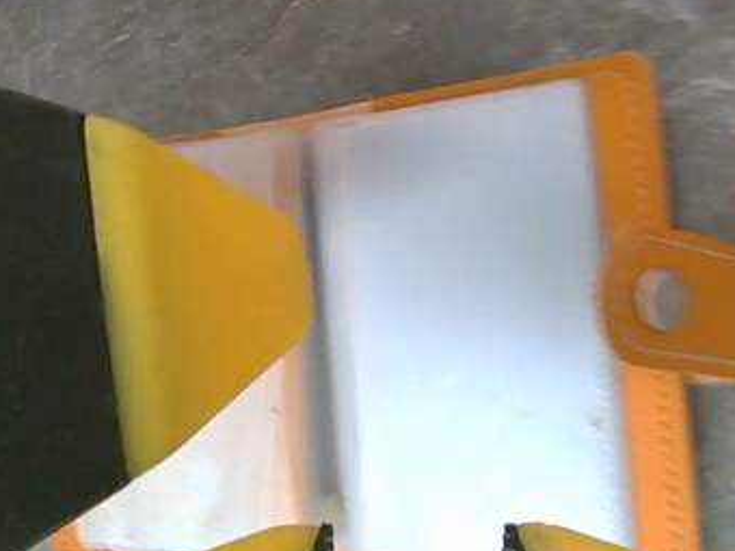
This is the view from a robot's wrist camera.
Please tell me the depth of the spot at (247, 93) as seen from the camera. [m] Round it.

0.20 metres

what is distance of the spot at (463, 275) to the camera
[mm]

170 millimetres

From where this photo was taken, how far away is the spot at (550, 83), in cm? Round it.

16 centimetres

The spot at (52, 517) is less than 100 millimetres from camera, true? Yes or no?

Yes

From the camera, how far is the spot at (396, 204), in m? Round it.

0.18 metres

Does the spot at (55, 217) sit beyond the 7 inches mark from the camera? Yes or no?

No

